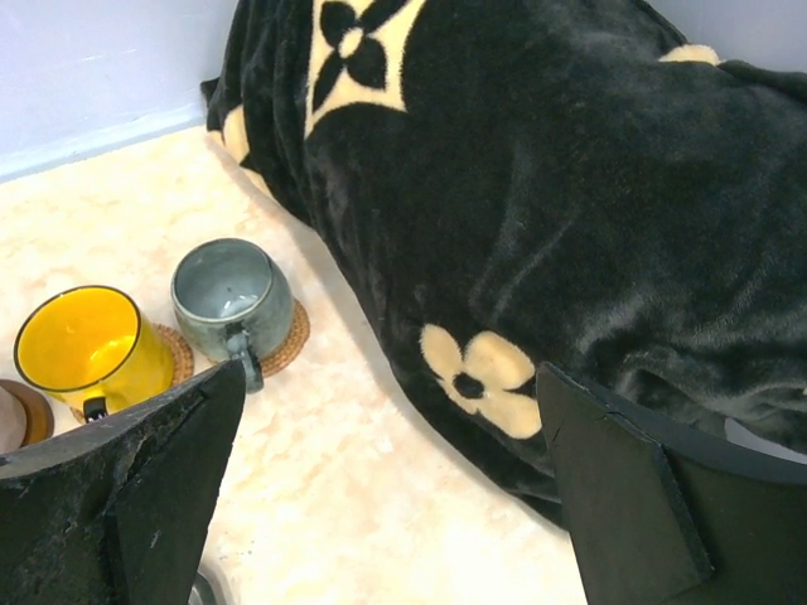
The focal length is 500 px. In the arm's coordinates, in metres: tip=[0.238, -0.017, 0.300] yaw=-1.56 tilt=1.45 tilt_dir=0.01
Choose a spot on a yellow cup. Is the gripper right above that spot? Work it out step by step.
Yellow cup: at (82, 342)
Where the gripper would land: (388, 527)
Gap right in the picture: about -0.259 m
Gap up in the picture: about 0.135 m
Picture right, in the arm's axes = (cos(yaw), sin(yaw)) = (cos(-1.56), sin(-1.56)) = (0.011, -1.000)
Picture up, in the arm's axes = (-sin(yaw), cos(yaw)) = (1.000, 0.011)
Move = gap right * picture right + gap up * picture up = -0.259 * (0.011, -1.000) + 0.135 * (1.000, 0.011) = (0.132, 0.260) m
New position = tip + move = (0.238, -0.017) + (0.132, 0.260) = (0.370, 0.243) m
Length of the move = sqrt(0.132^2 + 0.260^2) = 0.292 m
Lined up (within 0.02 m)? 0.292 >= 0.02, so no
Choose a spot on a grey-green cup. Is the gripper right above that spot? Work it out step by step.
Grey-green cup: at (233, 296)
Where the gripper would land: (388, 527)
Gap right in the picture: about -0.149 m
Gap up in the picture: about 0.197 m
Picture right, in the arm's axes = (cos(yaw), sin(yaw)) = (cos(-1.56), sin(-1.56)) = (0.011, -1.000)
Picture up, in the arm's axes = (-sin(yaw), cos(yaw)) = (1.000, 0.011)
Move = gap right * picture right + gap up * picture up = -0.149 * (0.011, -1.000) + 0.197 * (1.000, 0.011) = (0.195, 0.151) m
New position = tip + move = (0.238, -0.017) + (0.195, 0.151) = (0.433, 0.134) m
Length of the move = sqrt(0.195^2 + 0.151^2) = 0.247 m
Lined up (within 0.02 m)? 0.247 >= 0.02, so no
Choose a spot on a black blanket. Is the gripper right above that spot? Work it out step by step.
Black blanket: at (568, 189)
Where the gripper would land: (388, 527)
Gap right in the picture: about 0.090 m
Gap up in the picture: about 0.125 m
Picture right, in the arm's axes = (cos(yaw), sin(yaw)) = (cos(-1.56), sin(-1.56)) = (0.011, -1.000)
Picture up, in the arm's axes = (-sin(yaw), cos(yaw)) = (1.000, 0.011)
Move = gap right * picture right + gap up * picture up = 0.090 * (0.011, -1.000) + 0.125 * (1.000, 0.011) = (0.126, -0.089) m
New position = tip + move = (0.238, -0.017) + (0.126, -0.089) = (0.364, -0.106) m
Length of the move = sqrt(0.126^2 + (-0.089)^2) = 0.154 m
Lined up (within 0.02 m)? 0.154 >= 0.02, so no
